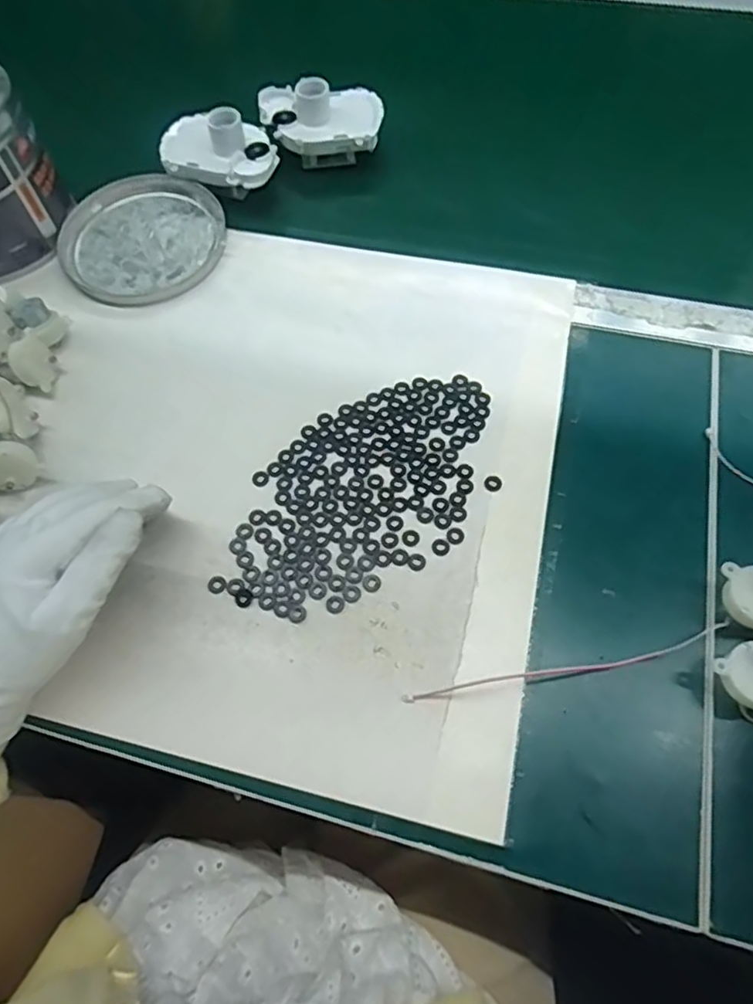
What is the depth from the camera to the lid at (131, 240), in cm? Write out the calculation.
Edges: (57, 240), (227, 240)
Actual size across the line of sight: about 13.9 cm
Apparent size = 227 - 57 = 170 px
Focal length: about 610 px
Depth = focal length * actual size / apparent size = 610 * 13.9 / 170 = 49.9 cm
